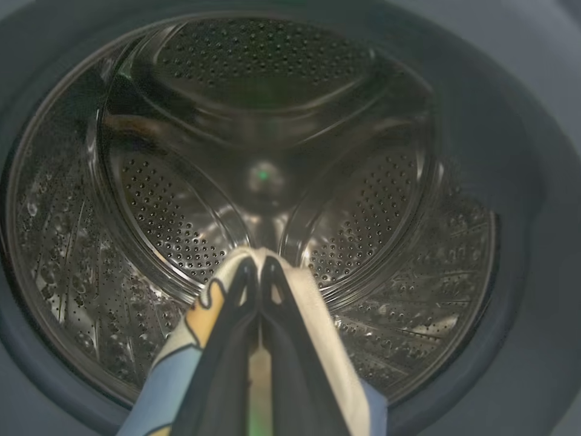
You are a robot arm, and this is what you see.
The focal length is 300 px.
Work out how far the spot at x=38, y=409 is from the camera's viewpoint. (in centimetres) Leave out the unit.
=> 17.0
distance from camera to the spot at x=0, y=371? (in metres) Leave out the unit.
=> 0.154
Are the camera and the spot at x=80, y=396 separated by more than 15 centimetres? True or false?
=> True
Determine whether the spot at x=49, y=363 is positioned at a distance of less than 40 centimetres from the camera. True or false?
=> True
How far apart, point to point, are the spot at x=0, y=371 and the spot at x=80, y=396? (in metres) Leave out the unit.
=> 0.064
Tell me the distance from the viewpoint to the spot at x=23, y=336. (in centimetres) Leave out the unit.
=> 18.1
